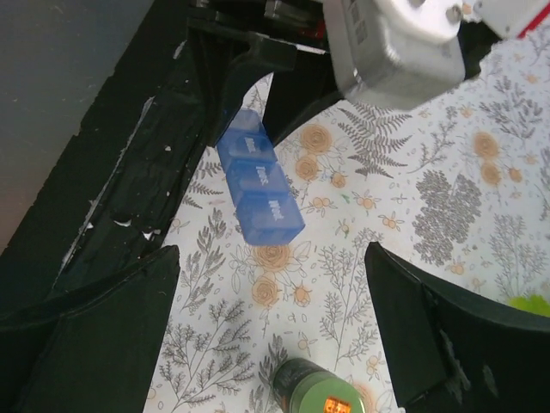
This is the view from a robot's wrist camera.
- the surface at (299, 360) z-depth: 0.312 m
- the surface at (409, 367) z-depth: 0.102 m
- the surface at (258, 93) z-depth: 0.407 m
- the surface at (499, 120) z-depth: 0.465 m
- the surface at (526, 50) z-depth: 0.514 m
